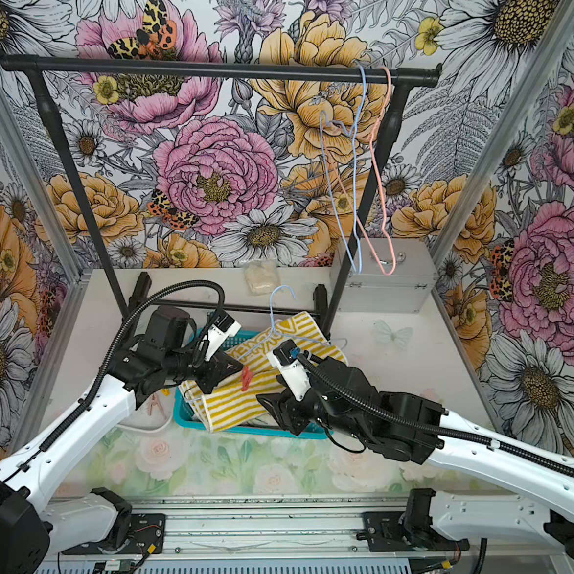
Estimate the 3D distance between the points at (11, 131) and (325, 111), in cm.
74.8
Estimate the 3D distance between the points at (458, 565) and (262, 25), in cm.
114.3
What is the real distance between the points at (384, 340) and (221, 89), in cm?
78.2
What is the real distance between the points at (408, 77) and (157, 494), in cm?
89.4
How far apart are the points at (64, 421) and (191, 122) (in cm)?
74.1
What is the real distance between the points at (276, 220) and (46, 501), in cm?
91.4
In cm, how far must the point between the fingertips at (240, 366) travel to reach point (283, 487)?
29.8
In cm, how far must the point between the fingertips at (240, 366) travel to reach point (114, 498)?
33.3
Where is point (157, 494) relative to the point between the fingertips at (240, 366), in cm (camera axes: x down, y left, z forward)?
28.7, 17.9, 5.2
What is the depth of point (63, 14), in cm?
74.6
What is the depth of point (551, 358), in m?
0.799
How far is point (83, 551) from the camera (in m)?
0.729
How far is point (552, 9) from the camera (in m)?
0.742
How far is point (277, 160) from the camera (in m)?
0.986
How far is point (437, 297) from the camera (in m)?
1.232
